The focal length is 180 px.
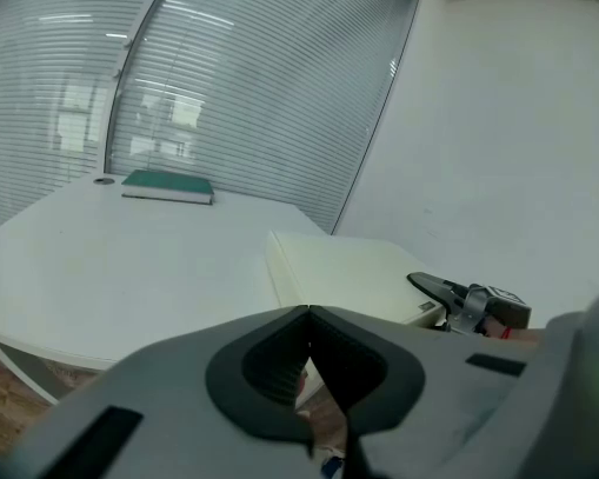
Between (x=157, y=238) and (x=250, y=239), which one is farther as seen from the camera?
(x=250, y=239)

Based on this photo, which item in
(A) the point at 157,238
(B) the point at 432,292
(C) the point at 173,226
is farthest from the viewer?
(C) the point at 173,226

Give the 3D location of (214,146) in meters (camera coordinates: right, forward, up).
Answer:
(-0.315, 0.567, 0.333)

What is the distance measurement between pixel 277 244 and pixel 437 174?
0.91m

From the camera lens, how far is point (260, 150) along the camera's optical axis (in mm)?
642

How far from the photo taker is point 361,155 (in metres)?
0.85

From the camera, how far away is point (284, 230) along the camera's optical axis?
52.3 centimetres

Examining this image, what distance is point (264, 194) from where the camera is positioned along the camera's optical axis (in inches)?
29.40

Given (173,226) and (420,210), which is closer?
(173,226)

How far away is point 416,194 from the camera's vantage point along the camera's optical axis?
0.81m

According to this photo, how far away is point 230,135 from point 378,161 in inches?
29.97

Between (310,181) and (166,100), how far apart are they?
66.2 centimetres

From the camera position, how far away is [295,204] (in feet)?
2.75

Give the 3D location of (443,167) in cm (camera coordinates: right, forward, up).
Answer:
(71.7, 68.6, 34.6)

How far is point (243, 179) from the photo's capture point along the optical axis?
26.60 inches

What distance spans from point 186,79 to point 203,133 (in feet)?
0.66

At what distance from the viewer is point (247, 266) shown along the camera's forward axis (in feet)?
1.06
